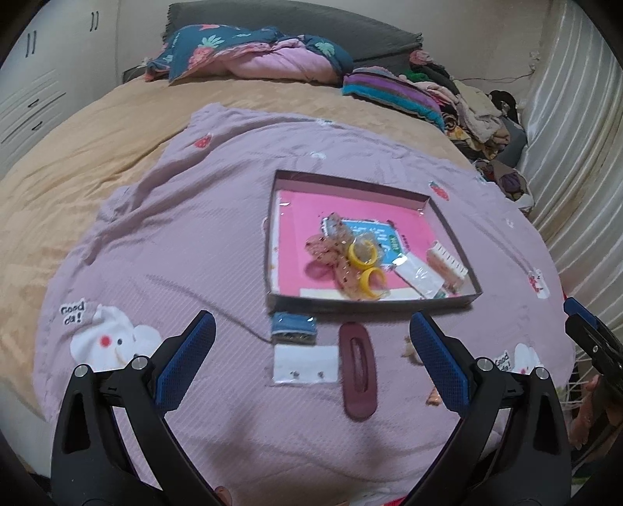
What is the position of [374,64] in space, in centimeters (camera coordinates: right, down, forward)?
(52.5, -152.4, 151.2)

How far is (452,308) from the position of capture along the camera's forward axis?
0.992ft

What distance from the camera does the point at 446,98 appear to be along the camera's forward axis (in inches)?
49.88

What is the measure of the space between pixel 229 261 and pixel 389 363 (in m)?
0.225

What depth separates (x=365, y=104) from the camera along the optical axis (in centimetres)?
98.9

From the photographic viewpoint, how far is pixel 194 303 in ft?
0.759

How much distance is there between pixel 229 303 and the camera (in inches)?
9.64

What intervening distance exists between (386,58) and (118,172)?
6.830ft

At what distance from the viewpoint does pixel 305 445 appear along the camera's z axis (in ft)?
0.546

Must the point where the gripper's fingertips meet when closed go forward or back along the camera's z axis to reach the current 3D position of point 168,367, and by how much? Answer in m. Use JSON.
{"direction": "back", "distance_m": 0.066}

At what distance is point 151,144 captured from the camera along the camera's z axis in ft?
1.440

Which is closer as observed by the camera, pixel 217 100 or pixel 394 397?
pixel 394 397

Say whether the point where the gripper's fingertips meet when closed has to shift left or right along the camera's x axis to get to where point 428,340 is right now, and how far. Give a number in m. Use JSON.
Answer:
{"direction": "right", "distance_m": 0.050}

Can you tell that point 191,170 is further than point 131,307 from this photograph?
Yes

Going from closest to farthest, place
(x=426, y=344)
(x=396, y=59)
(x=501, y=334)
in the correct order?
(x=426, y=344), (x=501, y=334), (x=396, y=59)

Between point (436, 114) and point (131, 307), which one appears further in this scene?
point (436, 114)

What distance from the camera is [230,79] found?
3.079ft

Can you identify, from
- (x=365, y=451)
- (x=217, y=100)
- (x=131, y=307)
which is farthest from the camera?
(x=217, y=100)

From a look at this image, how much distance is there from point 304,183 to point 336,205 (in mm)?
65

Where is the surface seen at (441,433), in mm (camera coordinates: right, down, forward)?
(151, 215, 185)

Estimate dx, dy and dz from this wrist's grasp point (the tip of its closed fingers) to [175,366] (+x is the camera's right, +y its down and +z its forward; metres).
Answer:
(-0.048, 0.007, -0.063)

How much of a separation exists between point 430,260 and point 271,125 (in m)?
0.483

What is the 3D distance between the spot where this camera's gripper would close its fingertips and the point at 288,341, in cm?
11.5

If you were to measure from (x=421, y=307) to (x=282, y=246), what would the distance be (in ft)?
0.654

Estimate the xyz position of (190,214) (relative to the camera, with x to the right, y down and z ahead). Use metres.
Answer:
(-0.175, -0.049, 0.315)

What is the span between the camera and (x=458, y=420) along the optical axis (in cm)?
19.6

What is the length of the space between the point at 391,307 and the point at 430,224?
24.5cm
